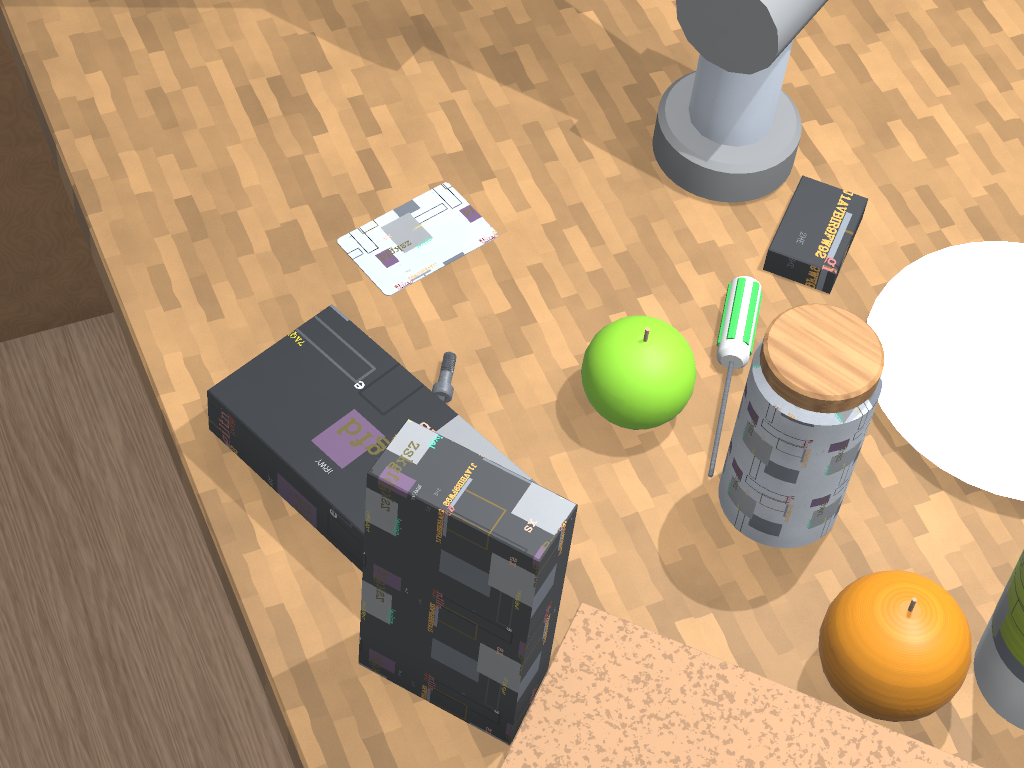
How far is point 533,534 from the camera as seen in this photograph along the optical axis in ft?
3.392

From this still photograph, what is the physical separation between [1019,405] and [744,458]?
0.693 feet

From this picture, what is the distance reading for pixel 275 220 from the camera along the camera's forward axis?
1.374 metres

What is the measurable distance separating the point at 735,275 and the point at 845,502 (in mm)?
174

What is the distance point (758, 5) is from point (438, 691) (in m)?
0.432

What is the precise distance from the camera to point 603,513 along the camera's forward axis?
126.3cm

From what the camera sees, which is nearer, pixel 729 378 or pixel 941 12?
pixel 729 378

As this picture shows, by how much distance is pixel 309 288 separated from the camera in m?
1.344

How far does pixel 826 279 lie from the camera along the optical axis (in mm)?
1363

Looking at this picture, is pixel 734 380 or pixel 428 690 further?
pixel 734 380

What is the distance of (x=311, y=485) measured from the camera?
3.980ft

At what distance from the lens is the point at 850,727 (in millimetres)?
1156

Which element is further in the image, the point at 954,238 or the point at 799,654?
the point at 954,238

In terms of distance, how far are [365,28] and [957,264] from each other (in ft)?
1.371

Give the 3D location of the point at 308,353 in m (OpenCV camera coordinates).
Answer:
(-0.115, -0.017, 1.266)

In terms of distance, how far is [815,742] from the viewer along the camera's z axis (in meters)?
1.150

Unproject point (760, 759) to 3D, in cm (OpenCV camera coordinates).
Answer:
(12.7, 19.2, 114.1)
